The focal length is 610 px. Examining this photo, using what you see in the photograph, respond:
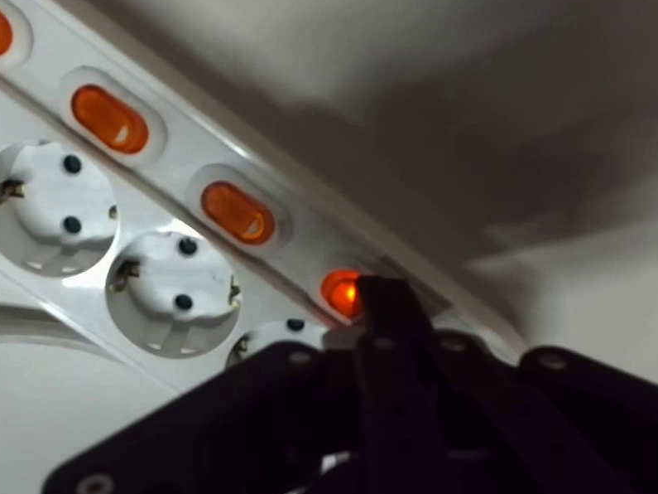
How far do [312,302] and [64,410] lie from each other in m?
0.12

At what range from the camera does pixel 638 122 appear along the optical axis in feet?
0.64

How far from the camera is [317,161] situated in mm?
197

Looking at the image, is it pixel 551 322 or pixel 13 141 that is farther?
pixel 551 322

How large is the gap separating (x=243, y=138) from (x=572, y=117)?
0.10 meters

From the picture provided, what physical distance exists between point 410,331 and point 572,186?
3.73 inches

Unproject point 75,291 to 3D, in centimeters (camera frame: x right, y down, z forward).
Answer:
(-7.2, 1.3, 16.7)

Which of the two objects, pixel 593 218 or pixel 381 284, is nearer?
pixel 381 284

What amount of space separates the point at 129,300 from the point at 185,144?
2.05 inches

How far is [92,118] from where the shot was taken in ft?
0.50

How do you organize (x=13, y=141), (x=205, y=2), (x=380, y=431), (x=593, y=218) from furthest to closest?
(x=593, y=218), (x=205, y=2), (x=13, y=141), (x=380, y=431)

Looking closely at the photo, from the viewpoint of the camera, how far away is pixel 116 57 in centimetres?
15.0

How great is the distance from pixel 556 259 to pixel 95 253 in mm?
149

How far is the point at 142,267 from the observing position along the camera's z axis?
0.576 ft

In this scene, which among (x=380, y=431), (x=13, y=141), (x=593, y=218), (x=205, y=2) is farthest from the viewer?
(x=593, y=218)

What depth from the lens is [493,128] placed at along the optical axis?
0.20 m

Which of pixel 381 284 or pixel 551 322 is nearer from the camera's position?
pixel 381 284

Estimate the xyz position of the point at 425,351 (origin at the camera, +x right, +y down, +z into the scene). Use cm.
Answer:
(2.0, 2.2, 12.9)

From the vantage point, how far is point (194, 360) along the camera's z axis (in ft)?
0.57

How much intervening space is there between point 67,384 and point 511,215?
0.561 feet

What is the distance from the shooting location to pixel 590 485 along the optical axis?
82 millimetres

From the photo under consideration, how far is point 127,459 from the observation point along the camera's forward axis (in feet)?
0.29

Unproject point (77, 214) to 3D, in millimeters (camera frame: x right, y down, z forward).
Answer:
(-73, -10, 171)
